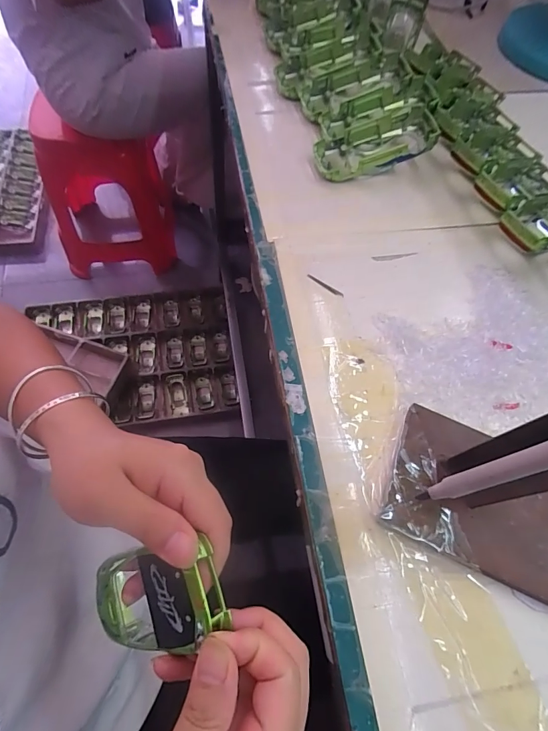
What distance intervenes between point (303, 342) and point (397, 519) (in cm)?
16.0

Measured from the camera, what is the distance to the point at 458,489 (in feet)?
0.589

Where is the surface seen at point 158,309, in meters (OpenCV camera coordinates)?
(-0.379, -0.174, 1.233)

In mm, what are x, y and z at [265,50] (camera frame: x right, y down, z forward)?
(-15, -443, 562)

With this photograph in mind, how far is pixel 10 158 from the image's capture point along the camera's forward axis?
4.714ft

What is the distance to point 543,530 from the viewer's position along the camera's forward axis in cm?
27.6

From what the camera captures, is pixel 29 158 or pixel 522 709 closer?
pixel 522 709

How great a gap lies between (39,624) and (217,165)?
40.97 inches

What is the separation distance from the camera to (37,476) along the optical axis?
0.261 m

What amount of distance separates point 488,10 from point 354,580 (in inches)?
35.68

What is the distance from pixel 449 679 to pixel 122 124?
1.108 m

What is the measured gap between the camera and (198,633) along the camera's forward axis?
0.162 metres

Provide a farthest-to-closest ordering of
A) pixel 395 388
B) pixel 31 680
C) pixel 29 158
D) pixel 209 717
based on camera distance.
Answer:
pixel 29 158 > pixel 395 388 > pixel 31 680 > pixel 209 717

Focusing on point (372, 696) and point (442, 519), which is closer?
point (372, 696)

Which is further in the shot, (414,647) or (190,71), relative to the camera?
(190,71)

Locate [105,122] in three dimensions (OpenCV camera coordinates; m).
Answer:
(-0.394, -0.559, 0.896)

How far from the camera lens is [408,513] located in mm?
271

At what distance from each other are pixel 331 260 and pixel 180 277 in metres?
1.008

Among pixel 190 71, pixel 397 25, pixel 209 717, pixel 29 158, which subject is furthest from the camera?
pixel 29 158

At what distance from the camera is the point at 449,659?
0.788ft

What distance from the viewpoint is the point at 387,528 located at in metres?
0.269

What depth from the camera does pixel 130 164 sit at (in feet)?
3.571

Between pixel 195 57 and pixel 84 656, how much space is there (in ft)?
3.500
